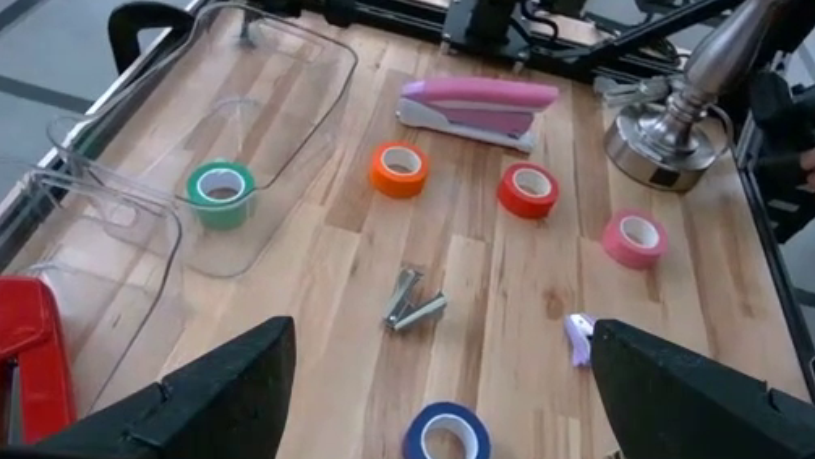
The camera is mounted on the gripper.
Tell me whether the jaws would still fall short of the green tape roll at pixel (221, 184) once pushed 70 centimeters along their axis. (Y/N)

N

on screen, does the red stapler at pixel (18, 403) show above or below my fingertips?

below

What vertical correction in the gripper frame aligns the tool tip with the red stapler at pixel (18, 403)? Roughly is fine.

0.14 meters down

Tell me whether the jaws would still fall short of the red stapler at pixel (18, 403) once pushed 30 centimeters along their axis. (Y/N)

N

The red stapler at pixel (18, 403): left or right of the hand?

left

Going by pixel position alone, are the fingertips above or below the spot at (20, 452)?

above

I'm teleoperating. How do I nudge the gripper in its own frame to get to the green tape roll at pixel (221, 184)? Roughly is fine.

0.18 meters to the left, 0.04 meters down and 0.39 meters forward

